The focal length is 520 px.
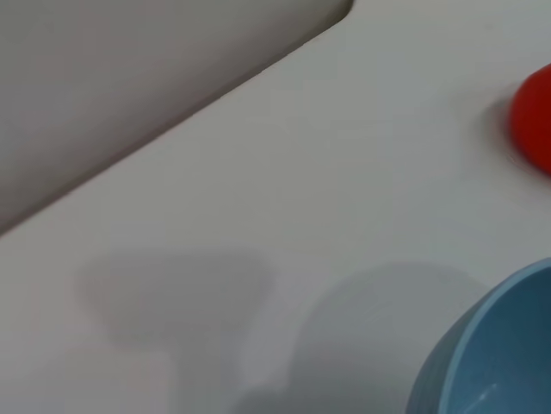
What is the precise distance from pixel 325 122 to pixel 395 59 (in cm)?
8.1

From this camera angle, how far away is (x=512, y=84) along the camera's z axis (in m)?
0.381

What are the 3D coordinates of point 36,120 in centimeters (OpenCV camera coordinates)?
(-13.2, -5.0, 30.0)

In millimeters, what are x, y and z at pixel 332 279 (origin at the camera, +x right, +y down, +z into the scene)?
(36, 41, 302)

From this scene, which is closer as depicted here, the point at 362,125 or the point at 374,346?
the point at 374,346

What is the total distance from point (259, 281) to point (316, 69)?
16.8cm

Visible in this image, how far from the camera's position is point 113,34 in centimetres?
29.4

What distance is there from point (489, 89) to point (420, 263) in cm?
15.2

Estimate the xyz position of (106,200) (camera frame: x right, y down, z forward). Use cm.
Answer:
(-9.9, -0.5, 32.0)

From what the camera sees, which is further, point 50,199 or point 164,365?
point 50,199

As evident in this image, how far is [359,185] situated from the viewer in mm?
334

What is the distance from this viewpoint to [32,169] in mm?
324

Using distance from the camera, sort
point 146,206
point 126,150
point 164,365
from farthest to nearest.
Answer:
point 126,150 > point 146,206 > point 164,365

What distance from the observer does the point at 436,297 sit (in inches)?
11.82

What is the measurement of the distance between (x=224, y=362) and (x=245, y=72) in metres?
0.226

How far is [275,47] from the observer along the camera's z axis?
412 mm

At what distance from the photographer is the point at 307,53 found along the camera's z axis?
38.8 cm

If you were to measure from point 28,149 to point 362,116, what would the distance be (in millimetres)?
213

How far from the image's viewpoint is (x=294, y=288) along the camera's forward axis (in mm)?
299

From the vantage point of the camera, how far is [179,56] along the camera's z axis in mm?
343

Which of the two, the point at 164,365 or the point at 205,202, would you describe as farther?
the point at 205,202

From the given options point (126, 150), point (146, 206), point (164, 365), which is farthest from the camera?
point (126, 150)

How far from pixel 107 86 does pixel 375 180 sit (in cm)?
17.6
